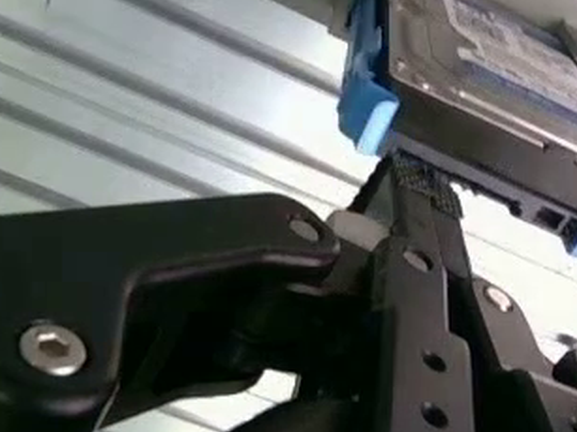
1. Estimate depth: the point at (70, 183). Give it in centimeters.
40.0 centimeters
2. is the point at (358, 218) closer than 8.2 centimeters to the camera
no
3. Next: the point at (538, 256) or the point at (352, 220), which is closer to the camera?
the point at (352, 220)
